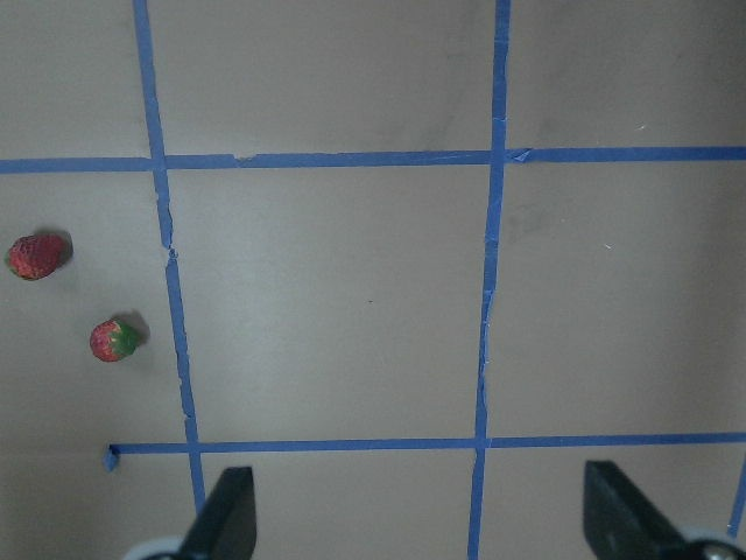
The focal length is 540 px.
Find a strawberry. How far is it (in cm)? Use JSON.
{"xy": [114, 338], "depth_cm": 40.0}
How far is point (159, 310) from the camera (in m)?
0.419
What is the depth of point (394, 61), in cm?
36.7
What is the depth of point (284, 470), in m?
0.464
